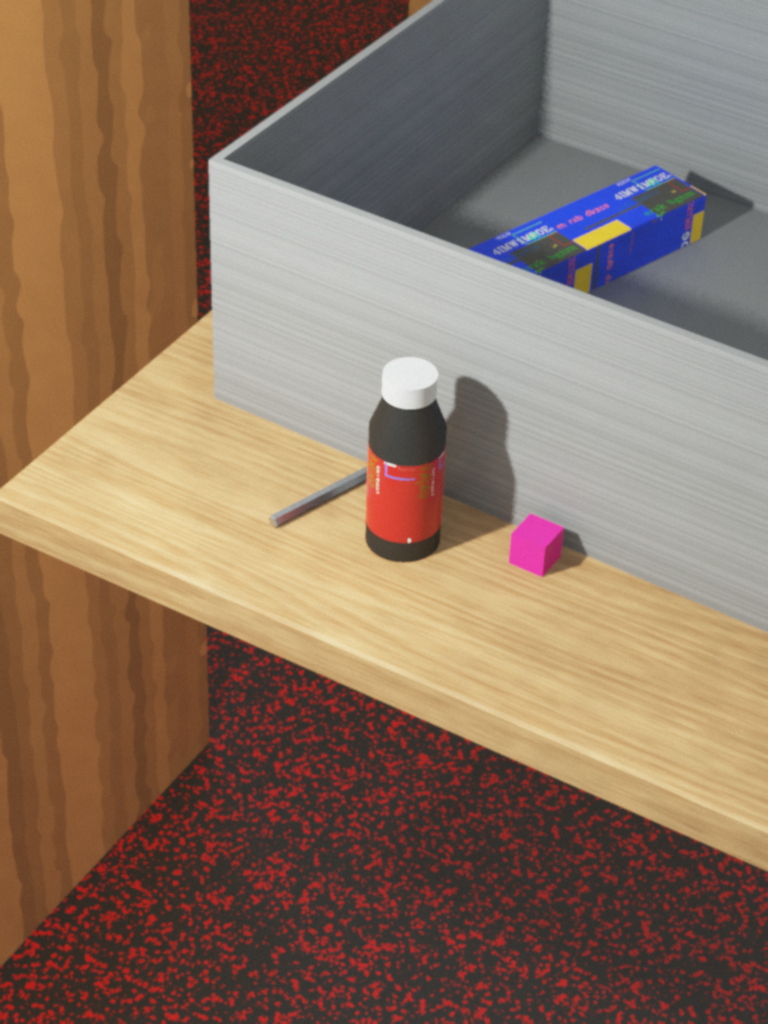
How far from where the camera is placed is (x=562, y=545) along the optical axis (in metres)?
1.285

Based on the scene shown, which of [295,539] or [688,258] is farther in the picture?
[688,258]

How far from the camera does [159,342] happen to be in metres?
2.044

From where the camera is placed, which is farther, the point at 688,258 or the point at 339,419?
the point at 688,258

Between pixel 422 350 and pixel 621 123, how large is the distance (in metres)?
0.406

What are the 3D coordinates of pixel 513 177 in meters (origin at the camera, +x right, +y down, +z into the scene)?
(0.093, -0.239, 1.592)

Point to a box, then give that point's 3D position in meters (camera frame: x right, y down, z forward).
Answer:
(605, 231), at (0.146, -0.186, 1.471)

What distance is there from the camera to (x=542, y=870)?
2323mm

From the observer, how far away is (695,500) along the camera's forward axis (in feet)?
3.970

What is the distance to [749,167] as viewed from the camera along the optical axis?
155.2cm

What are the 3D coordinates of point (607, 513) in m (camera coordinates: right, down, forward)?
(0.126, 0.001, 1.252)

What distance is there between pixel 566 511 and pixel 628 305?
0.251 metres

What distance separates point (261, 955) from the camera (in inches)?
87.62

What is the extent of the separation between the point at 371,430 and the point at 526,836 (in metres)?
1.207

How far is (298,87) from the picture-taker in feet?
11.762

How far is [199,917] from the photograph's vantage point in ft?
7.416

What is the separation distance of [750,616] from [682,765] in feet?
0.393

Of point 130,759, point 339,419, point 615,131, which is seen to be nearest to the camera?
point 339,419
